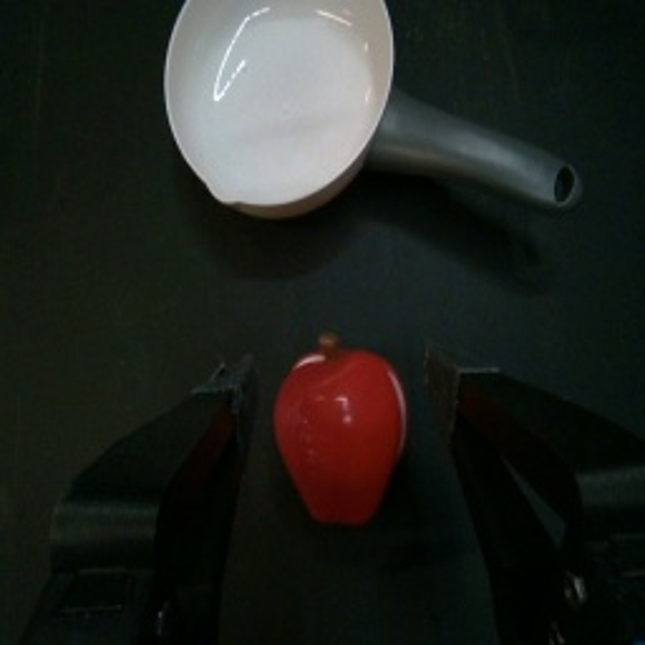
**Question:** How far away from the viewer does the surface at column 411, row 233 sit?
**Answer:** About 0.204 m.

**Question:** How much larger is the depth of the surface at column 139, row 74 than that of the surface at column 238, row 348?
**Answer:** My estimate is 0.036 m.

**Question:** From the camera, how far is the white pan at column 283, row 102?
**Answer:** Looks like 0.214 m.

**Question:** distance the surface at column 51, row 177 and the white pan at column 283, row 102
**Answer:** That's roughly 0.142 m.

**Question:** Looking at this photo, what's the depth of the surface at column 268, row 102?
**Answer:** Its depth is about 0.215 m.

**Question:** Guess how far the surface at column 51, row 177 is from the lens.
**Answer:** The surface at column 51, row 177 sits about 0.231 m away.

**Question:** How far off is the surface at column 134, row 313 from whoever took this picture?
**Answer:** Roughly 0.211 m from the viewpoint.

**Question:** Could you work out the distance between the surface at column 238, row 348 and the surface at column 134, row 313?
**Answer:** Estimated: 0.060 m.

